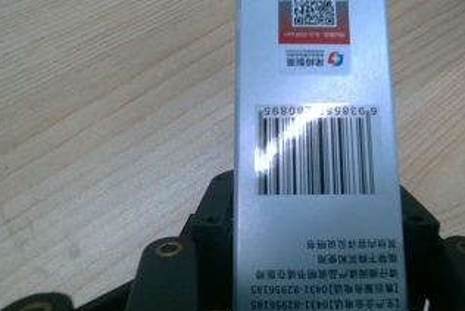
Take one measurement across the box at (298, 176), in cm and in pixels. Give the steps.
Actual size ≈ 3.6 cm
Opposite edges: (236, 176), (398, 176)
Size in pixels = 398 - 236 = 162 px
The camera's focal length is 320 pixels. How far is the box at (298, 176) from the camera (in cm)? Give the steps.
Distance = focal length * actual size / size in pixels = 320 * 3.6 / 162 = 7.1 cm
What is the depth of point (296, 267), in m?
0.067
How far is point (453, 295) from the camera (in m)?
0.062
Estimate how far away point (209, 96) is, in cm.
16.1
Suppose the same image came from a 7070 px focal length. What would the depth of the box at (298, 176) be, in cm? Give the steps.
Distance = focal length * actual size / size in pixels = 7070 * 3.6 / 162 = 157.1 cm
